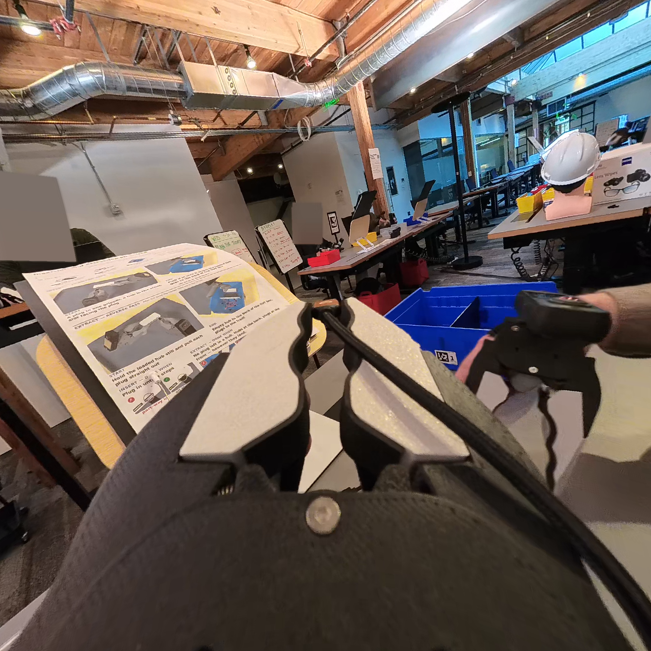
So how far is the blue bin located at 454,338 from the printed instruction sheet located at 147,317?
Around 49.8 centimetres

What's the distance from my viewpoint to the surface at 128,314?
Around 38.2 centimetres

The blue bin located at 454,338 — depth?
Around 49.5 centimetres

